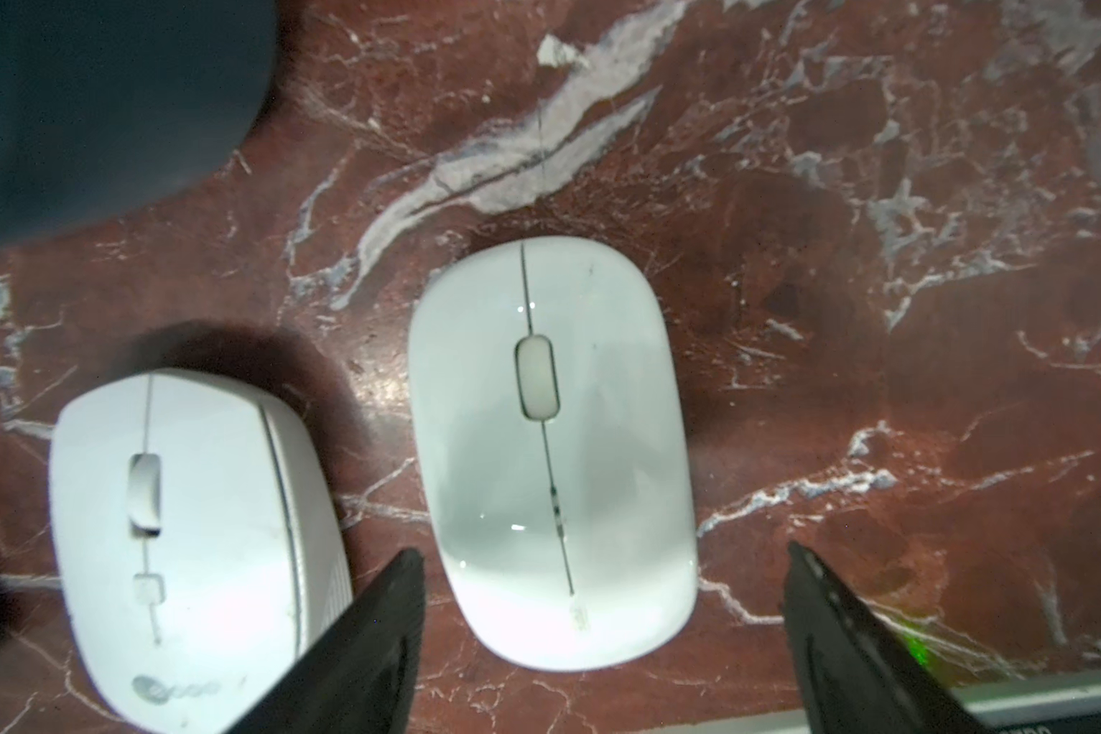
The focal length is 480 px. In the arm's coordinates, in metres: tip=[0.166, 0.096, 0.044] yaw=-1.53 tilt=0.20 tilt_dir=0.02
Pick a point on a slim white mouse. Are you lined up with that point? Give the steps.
Slim white mouse: at (552, 454)
Spot straight below the gripper: (608, 539)
Gap right in the picture: about -0.012 m
Gap up in the picture: about 0.019 m
Picture right, in the arm's axes = (cos(yaw), sin(yaw)) = (cos(-1.53), sin(-1.53)) = (0.041, -0.999)
Picture up, in the arm's axes = (-sin(yaw), cos(yaw)) = (0.999, 0.041)
Move = gap right * picture right + gap up * picture up = -0.012 * (0.041, -0.999) + 0.019 * (0.999, 0.041) = (0.018, 0.013) m
Target = tip + move = (0.166, 0.096) + (0.018, 0.013) = (0.184, 0.109) m
Length of the move = sqrt(0.018^2 + 0.013^2) = 0.022 m
Lined up (within 0.02 m)? 0.022 >= 0.02, so no
